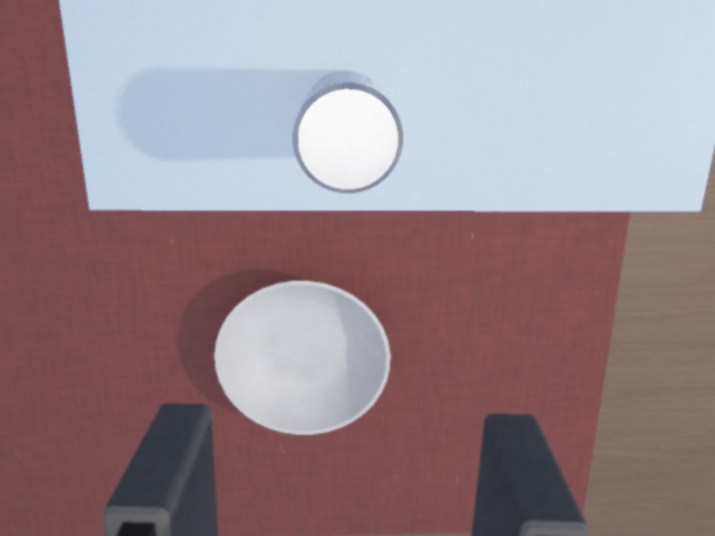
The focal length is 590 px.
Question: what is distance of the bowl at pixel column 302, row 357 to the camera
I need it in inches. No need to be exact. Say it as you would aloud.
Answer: twenty-one inches

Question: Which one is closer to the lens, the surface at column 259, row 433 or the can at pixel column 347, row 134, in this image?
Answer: the can at pixel column 347, row 134

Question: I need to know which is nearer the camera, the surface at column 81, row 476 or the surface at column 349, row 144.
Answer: the surface at column 349, row 144

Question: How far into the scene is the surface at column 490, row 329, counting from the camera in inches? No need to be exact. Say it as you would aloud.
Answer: twenty-one inches

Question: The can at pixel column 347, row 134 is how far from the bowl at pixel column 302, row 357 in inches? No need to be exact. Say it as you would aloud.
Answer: ten inches

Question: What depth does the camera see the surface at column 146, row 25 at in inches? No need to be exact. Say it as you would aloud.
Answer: seventeen inches

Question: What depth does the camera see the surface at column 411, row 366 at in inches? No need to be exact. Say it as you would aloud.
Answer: twenty-one inches

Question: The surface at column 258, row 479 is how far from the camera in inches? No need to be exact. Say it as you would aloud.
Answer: twenty-three inches

